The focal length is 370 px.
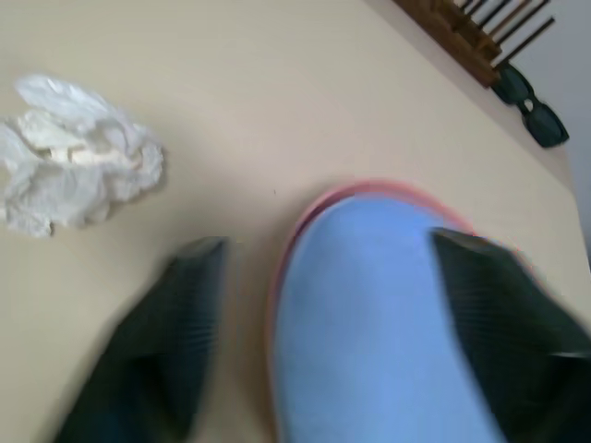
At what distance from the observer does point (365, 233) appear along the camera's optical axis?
0.19 m

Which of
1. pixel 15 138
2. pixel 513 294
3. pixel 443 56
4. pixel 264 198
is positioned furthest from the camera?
pixel 443 56

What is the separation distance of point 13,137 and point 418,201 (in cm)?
21.1

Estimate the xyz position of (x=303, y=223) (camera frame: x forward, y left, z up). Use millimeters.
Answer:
(181, -6, -2)

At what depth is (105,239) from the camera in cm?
14.1

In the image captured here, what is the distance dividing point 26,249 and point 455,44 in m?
0.52

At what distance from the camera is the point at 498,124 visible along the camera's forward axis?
455 millimetres

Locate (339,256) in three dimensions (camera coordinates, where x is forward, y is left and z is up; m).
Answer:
(0.171, -0.022, -0.017)

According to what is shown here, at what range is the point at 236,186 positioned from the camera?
184 millimetres

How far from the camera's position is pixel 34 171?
13.8 centimetres

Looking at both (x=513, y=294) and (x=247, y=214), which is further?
(x=247, y=214)

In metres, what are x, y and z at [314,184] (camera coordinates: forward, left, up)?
(0.214, -0.014, 0.021)

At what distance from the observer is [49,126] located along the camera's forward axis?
0.15 m

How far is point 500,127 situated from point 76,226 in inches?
18.97

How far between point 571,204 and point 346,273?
0.44m

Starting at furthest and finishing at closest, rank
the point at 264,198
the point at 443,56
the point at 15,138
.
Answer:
1. the point at 443,56
2. the point at 264,198
3. the point at 15,138

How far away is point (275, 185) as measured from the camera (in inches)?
7.75

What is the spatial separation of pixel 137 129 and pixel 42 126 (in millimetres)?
36

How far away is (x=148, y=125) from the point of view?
0.575 feet

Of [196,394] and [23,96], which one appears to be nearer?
[196,394]

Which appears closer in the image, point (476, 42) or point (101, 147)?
point (101, 147)

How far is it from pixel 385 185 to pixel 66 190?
177 millimetres

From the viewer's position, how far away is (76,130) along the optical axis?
0.493ft
